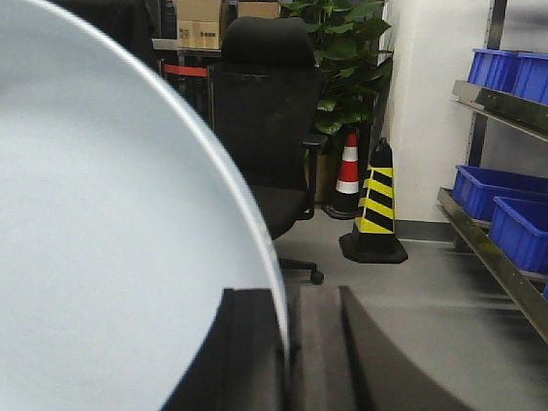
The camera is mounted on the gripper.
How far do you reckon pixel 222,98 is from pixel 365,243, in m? 1.09
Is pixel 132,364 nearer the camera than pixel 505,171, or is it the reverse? pixel 132,364
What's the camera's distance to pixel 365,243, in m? 2.55
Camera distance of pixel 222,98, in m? 2.06
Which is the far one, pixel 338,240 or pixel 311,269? pixel 338,240
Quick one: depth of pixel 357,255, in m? 2.51
